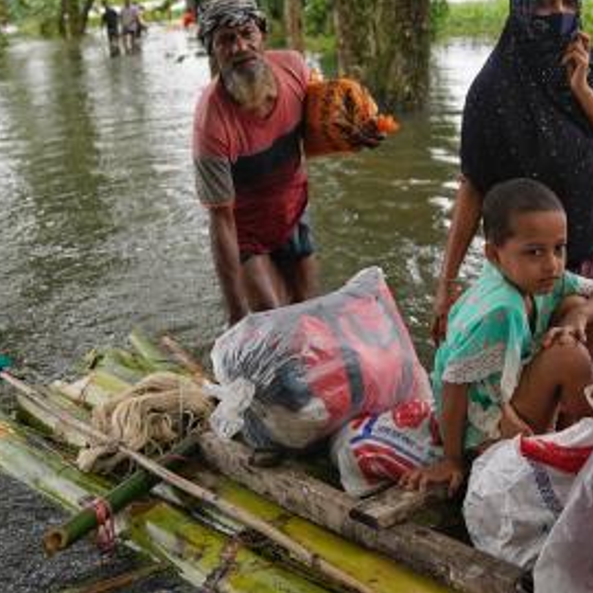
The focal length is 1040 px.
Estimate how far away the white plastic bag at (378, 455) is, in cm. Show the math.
Edge pixels: (333, 463), (437, 426)
True span ≈ 30.0 cm
Span in the image = √((437 − 333)² + (463 − 426)²) = 110 px
Distance = focal length × true span / span in the image = 1040 × 30.0 / 110 = 283.6 cm
